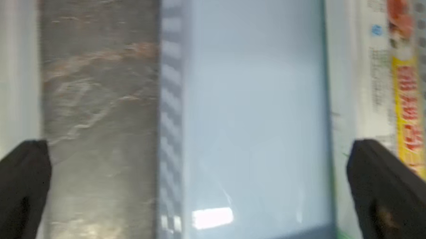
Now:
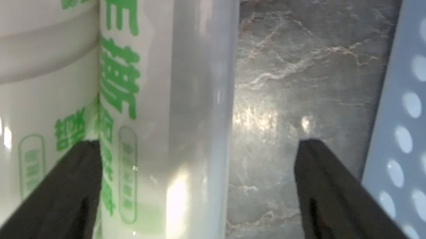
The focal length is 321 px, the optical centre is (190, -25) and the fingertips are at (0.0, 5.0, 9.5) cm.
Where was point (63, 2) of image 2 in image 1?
out of view
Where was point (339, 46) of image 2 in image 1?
[127, 95]
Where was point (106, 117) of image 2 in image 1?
out of view
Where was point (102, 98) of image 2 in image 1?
out of view
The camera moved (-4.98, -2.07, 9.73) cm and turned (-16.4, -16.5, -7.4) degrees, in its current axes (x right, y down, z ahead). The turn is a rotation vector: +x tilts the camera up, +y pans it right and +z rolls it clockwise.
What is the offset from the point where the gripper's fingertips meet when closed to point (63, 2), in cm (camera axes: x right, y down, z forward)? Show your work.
Match in image 1: out of view, so can't triangulate
Estimated depth ~ 9.4 cm
Right of the camera = (x - centre x) * depth / focal length = (63 - 190) * 9.4 / 321 = -3.7 cm
Down from the camera = (y - centre y) * depth / focal length = (2 - (-25)) * 9.4 / 321 = 0.8 cm
From the fingertips = (right, down, depth) - fingertips = (-3.7, 0.8, 9.4) - (0.0, 5.0, 9.5) = (-3.7, -4.2, -0.1) cm
Between the fingers? no
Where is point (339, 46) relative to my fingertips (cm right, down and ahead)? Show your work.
Match in image 1: (127, 95)
Lens distortion: small
Without the rotation = (127, 95) rotated by (16.4, 16.5, 7.4) degrees = (214, -6)
Parallax in x = 214 - 339 = -125 px
Pixels from centre = 214 - 190 = 24 px
Depth = (focal length * move right - pixels from centre * move ahead) / parallax = (321 * (-4.98) - 24 * 9.73) / (-125) = (-1598.58 - 233.52) / (-125) = -1832.1 / (-125) = 14.7 cm
Right of the camera ~ 6.8 cm
Down from the camera ~ 3.0 cm
From the fingertips = (right, down, depth) - fingertips = (6.8, 3.0, 14.7) - (0.0, 5.0, 9.5) = (6.8, -2.0, 5.2) cm
Between the fingers? no
